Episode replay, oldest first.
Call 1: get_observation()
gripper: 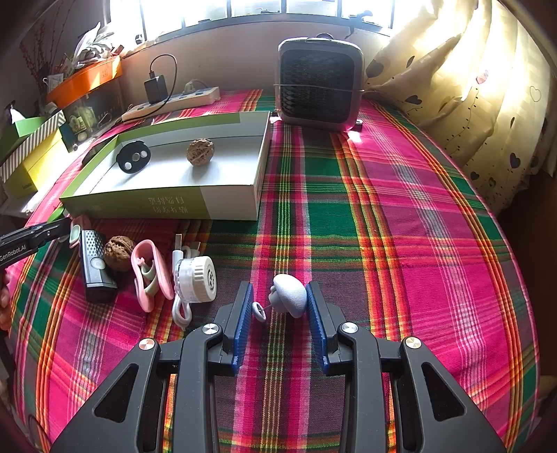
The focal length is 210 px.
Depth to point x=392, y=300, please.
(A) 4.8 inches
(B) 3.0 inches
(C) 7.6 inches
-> A
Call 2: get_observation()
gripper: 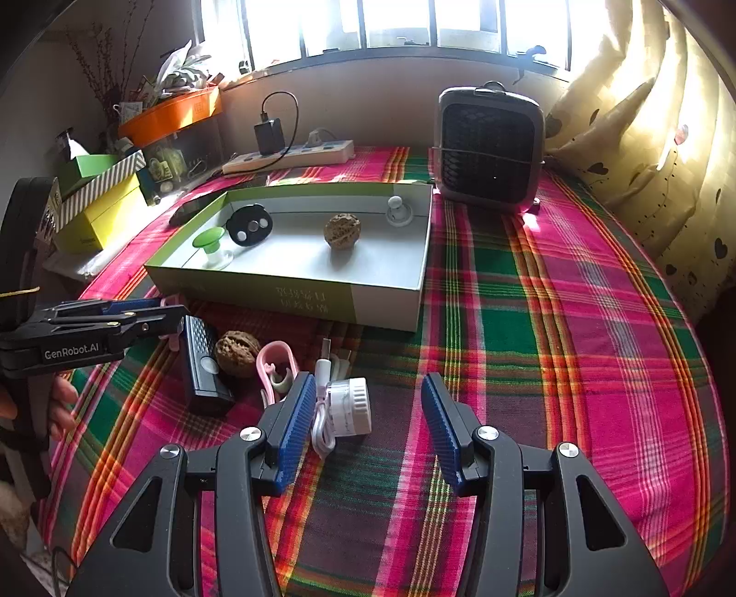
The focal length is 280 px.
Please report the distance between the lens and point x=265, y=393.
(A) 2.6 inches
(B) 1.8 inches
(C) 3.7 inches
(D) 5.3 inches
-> D
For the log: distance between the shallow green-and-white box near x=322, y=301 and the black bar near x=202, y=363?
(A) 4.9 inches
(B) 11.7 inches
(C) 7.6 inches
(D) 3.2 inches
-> D
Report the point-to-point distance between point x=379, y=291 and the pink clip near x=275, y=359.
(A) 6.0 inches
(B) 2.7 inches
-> B
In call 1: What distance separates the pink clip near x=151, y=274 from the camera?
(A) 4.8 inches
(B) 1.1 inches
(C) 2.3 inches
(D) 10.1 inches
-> A
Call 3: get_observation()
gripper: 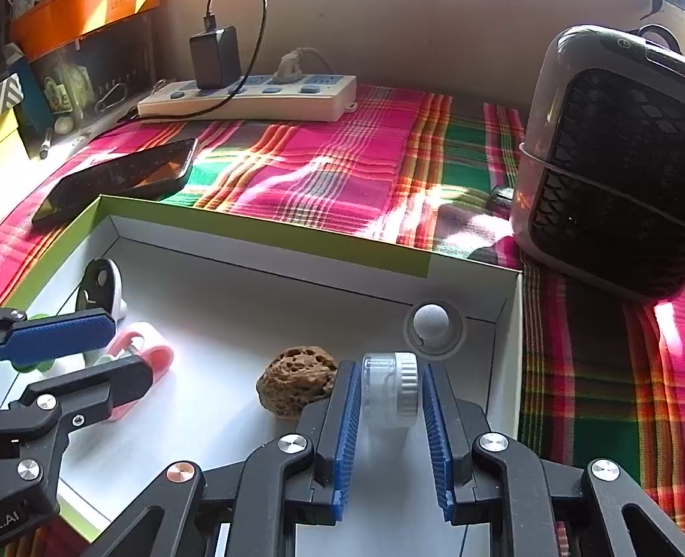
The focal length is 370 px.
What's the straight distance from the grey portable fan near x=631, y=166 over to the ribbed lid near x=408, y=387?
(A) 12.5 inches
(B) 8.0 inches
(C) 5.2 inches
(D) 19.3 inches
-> C
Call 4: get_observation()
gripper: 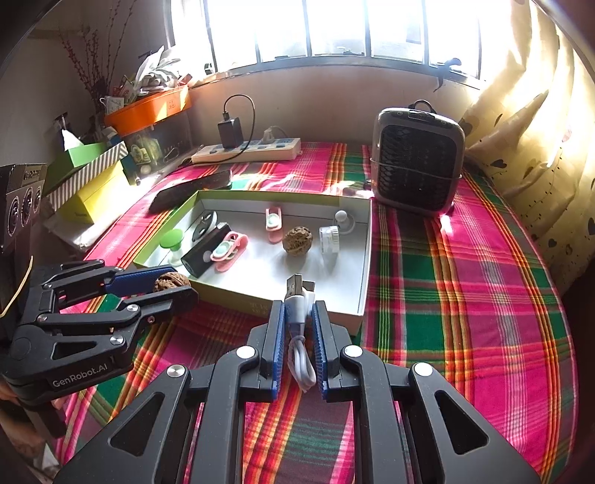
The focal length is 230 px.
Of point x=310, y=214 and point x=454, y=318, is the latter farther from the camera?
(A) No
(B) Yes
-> A
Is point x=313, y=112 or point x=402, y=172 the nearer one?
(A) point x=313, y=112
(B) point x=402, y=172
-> B
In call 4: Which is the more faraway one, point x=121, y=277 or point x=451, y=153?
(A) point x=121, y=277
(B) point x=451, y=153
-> B
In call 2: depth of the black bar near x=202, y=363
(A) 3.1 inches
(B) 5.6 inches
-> B
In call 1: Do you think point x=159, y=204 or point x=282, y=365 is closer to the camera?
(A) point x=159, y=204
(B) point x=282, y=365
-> B
